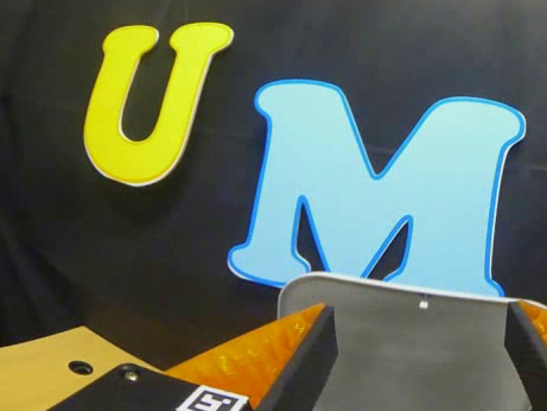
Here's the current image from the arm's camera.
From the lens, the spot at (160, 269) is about sixty centimetres away.
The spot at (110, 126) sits sixty-two centimetres from the camera.
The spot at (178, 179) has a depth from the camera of fifty-six centimetres.
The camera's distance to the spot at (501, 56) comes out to thirty-six centimetres.
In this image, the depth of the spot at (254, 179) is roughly fifty centimetres.
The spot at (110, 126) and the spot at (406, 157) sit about fifty-one centimetres from each other.
